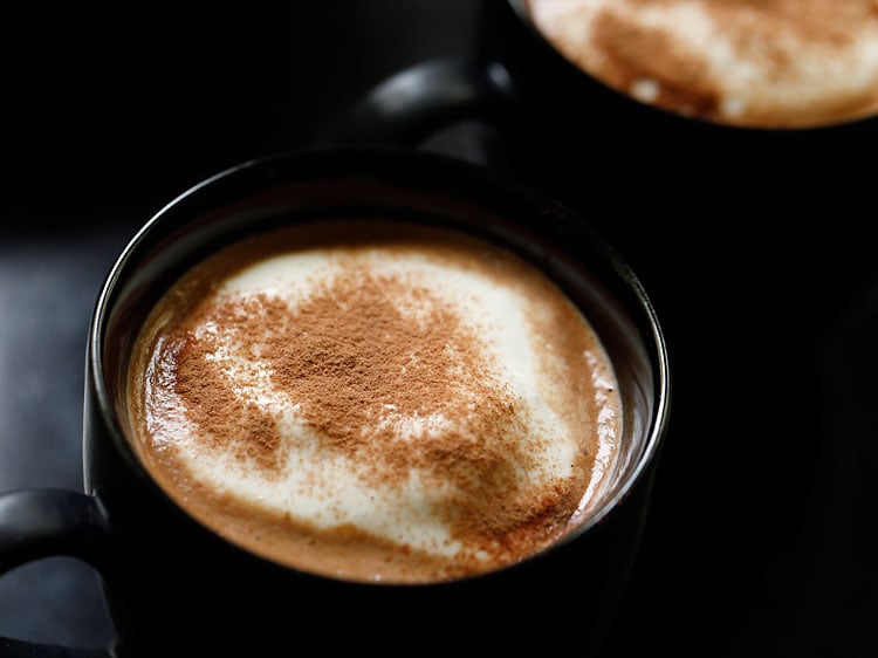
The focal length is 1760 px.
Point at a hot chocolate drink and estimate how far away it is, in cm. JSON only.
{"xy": [376, 402], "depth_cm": 25.7}
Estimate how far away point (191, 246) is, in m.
0.28
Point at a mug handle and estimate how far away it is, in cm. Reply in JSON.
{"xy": [426, 101], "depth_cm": 31.7}
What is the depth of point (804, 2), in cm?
34.2
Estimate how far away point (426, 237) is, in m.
0.29
